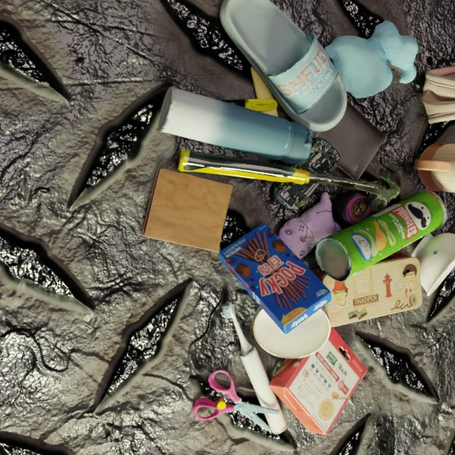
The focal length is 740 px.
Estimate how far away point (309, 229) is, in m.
1.11
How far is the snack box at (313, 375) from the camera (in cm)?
114.1
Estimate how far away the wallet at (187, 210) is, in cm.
105.1
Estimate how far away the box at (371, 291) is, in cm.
117.1
